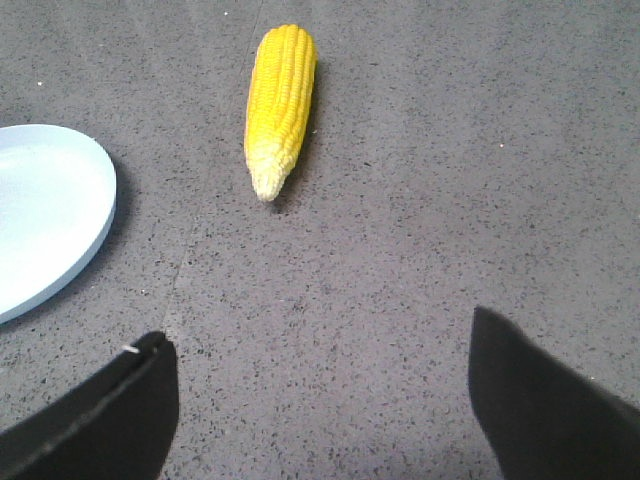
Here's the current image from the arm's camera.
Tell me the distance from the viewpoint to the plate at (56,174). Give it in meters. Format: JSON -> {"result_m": 0.389}
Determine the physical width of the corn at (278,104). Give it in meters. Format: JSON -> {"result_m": 0.046}
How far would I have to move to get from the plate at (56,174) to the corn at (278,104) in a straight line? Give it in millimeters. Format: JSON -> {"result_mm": 184}
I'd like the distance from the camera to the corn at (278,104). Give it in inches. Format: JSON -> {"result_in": 14.5}
